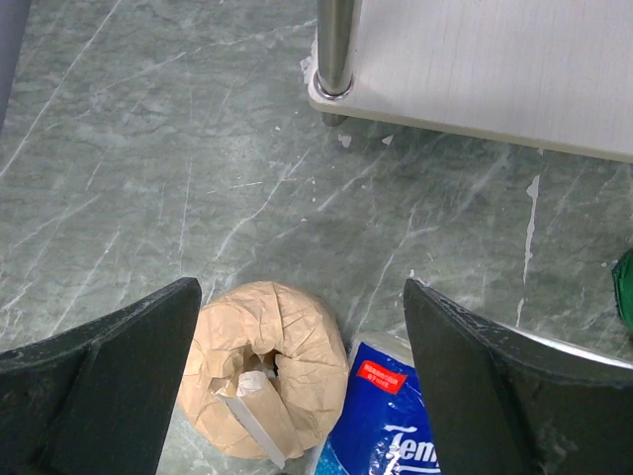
| closest between the surface at <580, 102> and the surface at <123, 256> | The surface at <580, 102>. |
| the surface at <234, 209> camera depth | 14 inches. |
| point-to-point distance the surface at <580, 102>–the surface at <234, 209> | 11 inches. |
